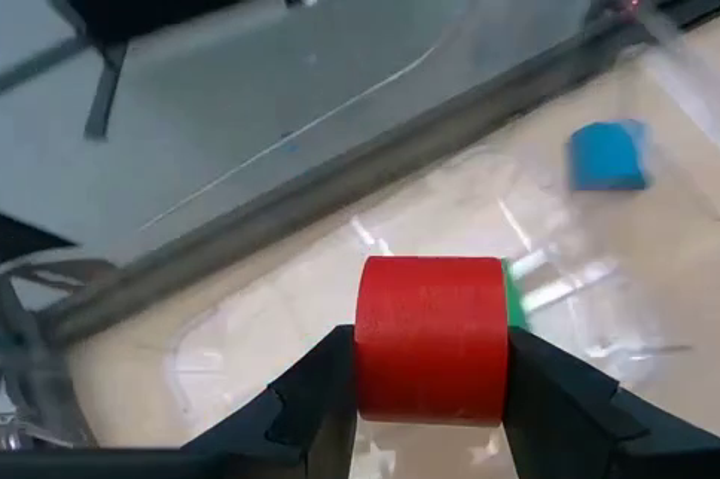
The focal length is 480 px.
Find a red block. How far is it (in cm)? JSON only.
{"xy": [432, 338], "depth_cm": 9.3}
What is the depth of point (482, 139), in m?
0.27
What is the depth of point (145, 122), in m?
1.28
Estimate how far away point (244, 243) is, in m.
0.26
